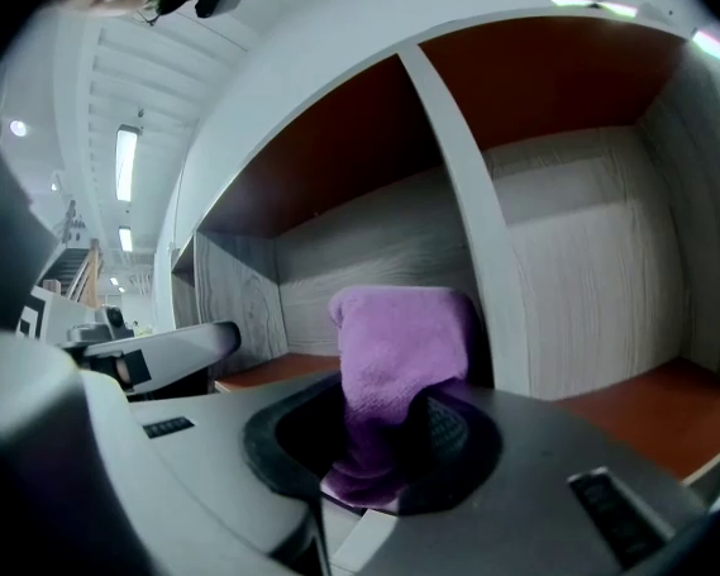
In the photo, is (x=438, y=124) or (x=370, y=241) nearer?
(x=438, y=124)

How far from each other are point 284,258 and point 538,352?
1.215 ft

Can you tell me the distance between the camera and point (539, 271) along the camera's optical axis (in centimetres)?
13.5

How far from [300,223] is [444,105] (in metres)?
0.264

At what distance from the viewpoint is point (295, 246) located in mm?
300

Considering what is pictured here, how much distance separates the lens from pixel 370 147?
14.0 centimetres

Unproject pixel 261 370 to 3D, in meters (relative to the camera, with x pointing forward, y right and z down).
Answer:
(0.249, -0.140, 0.118)

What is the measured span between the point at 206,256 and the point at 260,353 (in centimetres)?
16.6

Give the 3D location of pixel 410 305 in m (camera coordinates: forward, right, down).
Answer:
(0.088, 0.024, 0.009)

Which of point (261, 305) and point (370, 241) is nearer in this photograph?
point (370, 241)

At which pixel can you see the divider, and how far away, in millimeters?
[472,231], 58 millimeters

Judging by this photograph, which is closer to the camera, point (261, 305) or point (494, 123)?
point (494, 123)

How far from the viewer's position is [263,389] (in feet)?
0.243

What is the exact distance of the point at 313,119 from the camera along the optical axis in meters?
0.102

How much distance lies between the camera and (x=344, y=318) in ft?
0.321

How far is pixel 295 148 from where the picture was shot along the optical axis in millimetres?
128

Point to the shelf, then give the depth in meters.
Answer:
(453, 127), 0.056 meters

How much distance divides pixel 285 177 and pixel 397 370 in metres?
0.189

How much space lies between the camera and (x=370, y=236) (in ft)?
0.744

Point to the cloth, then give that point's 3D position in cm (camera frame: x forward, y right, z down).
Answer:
(397, 347), at (8.0, 1.6, 2.6)
